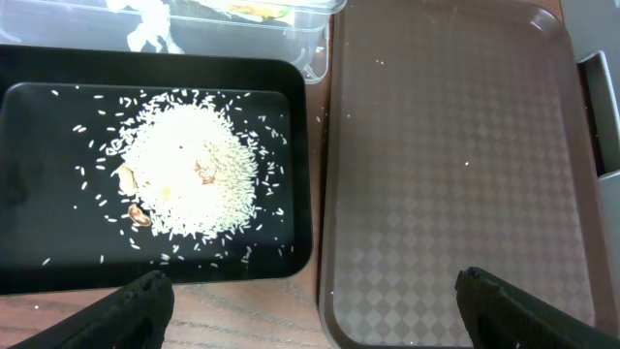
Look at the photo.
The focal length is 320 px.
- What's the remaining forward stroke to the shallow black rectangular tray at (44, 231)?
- about 13.5 cm
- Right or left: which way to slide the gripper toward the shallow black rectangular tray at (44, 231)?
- left
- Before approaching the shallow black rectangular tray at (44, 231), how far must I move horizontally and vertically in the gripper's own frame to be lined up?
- left 21.7 cm, down 7.9 cm
